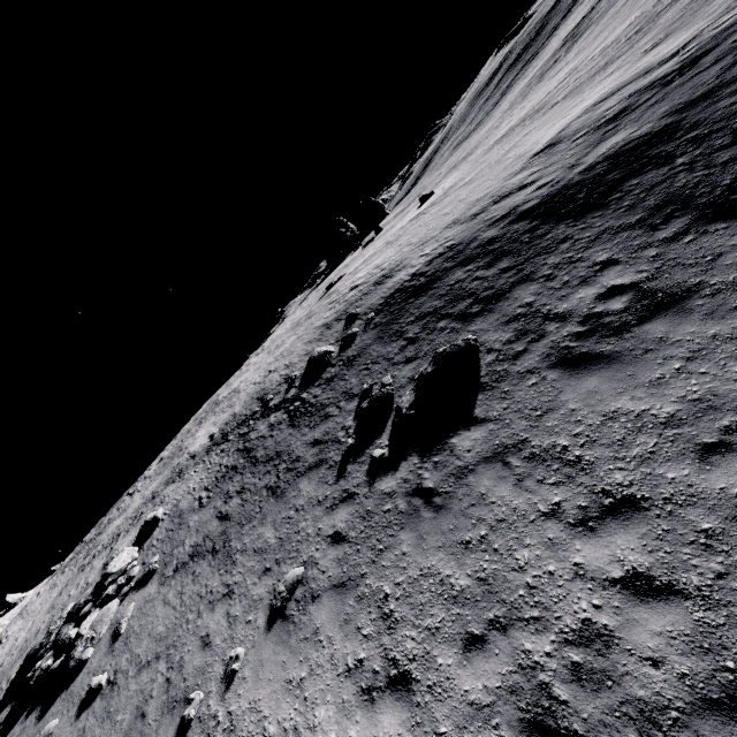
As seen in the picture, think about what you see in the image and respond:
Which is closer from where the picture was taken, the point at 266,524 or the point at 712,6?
the point at 266,524

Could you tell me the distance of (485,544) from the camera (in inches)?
242

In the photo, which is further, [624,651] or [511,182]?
[511,182]

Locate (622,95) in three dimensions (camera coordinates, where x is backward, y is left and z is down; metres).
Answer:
(-14.30, -9.85, -10.61)

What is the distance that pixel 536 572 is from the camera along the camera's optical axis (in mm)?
5320

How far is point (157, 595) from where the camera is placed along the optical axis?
11875 millimetres

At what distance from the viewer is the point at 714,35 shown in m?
11.9

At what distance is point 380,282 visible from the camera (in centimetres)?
1941

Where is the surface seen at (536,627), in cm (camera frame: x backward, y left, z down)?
(-487, -221, 342)

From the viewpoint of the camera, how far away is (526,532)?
19.1ft

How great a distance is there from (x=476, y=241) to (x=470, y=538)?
1177 centimetres

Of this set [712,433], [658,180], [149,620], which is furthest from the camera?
[149,620]

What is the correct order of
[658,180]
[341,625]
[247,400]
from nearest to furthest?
[341,625] < [658,180] < [247,400]

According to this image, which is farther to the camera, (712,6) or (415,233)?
(415,233)

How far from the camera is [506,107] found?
4794cm

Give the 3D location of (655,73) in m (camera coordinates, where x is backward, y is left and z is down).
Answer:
(-13.32, -10.39, -10.68)

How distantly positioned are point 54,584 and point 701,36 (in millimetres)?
41935

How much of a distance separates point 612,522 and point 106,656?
1434 centimetres

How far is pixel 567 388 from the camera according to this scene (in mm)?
7102

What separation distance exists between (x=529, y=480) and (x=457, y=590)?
7.09ft

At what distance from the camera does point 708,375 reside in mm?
5465

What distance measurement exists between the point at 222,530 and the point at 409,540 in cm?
786

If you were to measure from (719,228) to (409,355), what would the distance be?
7.80 metres
